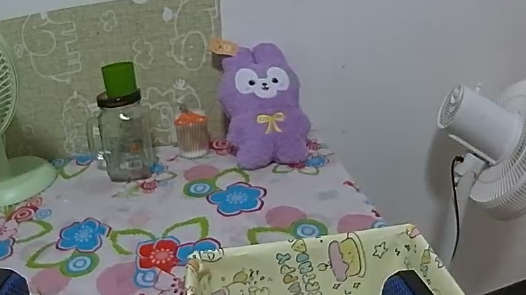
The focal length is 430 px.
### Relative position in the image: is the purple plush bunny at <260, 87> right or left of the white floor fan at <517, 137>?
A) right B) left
B)

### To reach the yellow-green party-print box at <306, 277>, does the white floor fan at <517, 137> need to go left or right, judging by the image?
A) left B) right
A)

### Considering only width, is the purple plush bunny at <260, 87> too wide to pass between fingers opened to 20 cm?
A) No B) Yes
A)

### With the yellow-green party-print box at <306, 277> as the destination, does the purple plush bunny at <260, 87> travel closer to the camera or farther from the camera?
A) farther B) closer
B)

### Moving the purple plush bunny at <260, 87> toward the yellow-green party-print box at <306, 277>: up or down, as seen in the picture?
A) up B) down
B)

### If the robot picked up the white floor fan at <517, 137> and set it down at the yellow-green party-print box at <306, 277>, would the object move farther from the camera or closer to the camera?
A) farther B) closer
B)

